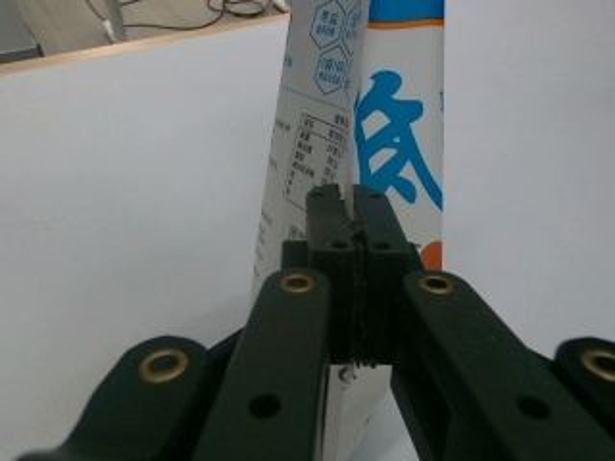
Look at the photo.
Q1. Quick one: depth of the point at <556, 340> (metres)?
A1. 0.191 metres

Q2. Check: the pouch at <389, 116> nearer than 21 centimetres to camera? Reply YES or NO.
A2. YES

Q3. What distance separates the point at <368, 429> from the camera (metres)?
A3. 0.160 metres

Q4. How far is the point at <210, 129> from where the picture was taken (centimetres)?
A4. 26.9 centimetres

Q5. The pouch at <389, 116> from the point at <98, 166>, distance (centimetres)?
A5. 18.9 centimetres

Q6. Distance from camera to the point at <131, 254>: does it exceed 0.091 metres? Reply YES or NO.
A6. YES

